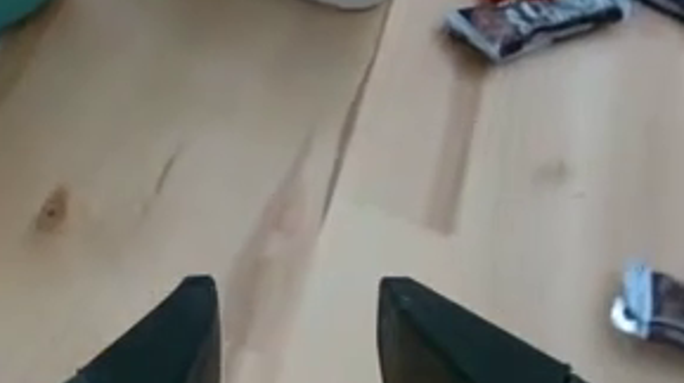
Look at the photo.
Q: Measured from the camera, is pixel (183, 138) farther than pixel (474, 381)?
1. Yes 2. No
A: 1.
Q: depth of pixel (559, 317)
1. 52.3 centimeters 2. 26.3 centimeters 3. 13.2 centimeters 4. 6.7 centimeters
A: 2.
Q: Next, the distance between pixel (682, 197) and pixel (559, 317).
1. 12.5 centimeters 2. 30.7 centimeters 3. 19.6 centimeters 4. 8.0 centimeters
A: 4.
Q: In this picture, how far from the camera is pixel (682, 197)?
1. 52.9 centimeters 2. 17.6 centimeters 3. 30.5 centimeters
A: 3.
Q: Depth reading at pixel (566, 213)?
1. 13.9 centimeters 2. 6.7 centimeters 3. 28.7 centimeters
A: 3.
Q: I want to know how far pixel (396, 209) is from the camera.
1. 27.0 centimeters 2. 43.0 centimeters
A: 1.
